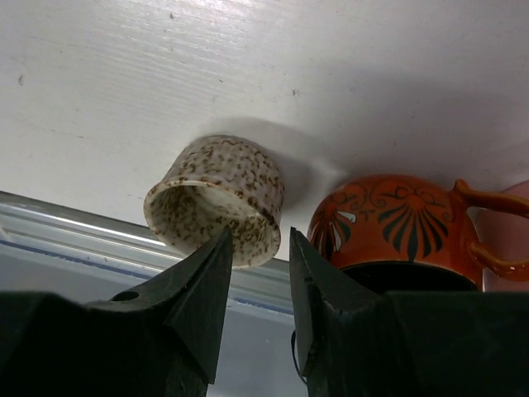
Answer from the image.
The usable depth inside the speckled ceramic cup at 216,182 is 1.3 inches.
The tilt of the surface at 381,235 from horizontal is 78°.
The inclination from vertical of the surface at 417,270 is 87°.
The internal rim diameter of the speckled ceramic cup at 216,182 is 2.5 inches.
